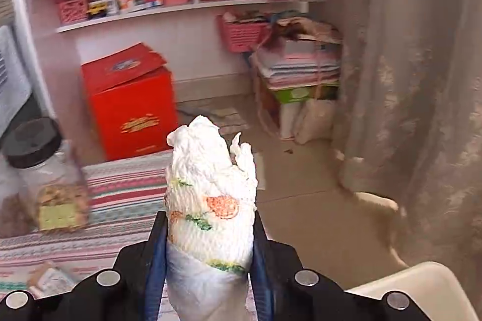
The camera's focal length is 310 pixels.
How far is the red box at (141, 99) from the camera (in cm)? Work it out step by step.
Real size ≈ 24.6 cm
Opposite edges: (93, 114), (172, 90)
Size in pixels = √((172 - 93)² + (114 - 90)²) = 83 px
Distance = focal length × real size / size in pixels = 310 × 24.6 / 83 = 91.9 cm
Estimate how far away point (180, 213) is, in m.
0.108
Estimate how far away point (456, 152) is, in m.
0.396
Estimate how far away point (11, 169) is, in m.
0.355
